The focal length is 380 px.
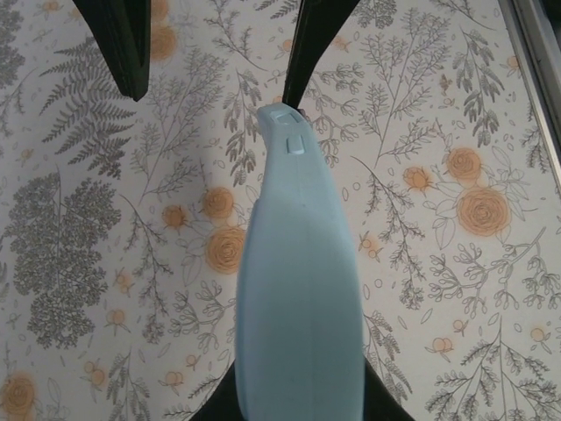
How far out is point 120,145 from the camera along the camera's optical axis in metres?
0.348

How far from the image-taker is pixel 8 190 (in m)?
0.353

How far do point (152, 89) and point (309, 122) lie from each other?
0.498 feet

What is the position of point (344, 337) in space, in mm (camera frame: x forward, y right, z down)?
(64, 11, 21)

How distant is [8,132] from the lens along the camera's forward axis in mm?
368

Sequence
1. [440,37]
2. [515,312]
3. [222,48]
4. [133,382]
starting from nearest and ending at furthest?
[515,312], [133,382], [440,37], [222,48]

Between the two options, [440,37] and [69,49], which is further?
[69,49]

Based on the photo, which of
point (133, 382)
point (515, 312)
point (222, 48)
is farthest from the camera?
point (222, 48)

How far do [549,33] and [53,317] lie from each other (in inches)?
19.00

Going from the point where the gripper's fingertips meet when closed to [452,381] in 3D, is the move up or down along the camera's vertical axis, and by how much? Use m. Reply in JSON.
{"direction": "down", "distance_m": 0.088}

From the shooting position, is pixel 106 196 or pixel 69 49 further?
pixel 69 49

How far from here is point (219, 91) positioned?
13.65 inches

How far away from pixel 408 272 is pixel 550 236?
0.112 metres

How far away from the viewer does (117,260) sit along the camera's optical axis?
0.323m

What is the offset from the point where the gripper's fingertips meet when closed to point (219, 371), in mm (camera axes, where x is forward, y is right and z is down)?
(196, -51, 89)

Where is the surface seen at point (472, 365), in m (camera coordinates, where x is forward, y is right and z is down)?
(0.267, 0.138, 0.111)

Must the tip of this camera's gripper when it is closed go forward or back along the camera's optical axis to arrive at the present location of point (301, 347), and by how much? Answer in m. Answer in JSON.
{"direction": "back", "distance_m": 0.033}

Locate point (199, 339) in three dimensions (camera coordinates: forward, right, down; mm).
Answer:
(298, -63, 101)

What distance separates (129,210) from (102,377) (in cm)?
13.5

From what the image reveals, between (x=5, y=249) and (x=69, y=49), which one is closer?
(x=5, y=249)

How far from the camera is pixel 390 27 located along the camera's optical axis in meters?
0.338

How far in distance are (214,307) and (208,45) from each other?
241mm

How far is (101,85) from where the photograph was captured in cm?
36.6

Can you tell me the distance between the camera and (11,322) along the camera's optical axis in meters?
0.323

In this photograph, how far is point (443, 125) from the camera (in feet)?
1.019

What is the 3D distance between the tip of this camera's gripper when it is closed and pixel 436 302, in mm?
219

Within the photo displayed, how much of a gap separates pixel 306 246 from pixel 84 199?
326 millimetres
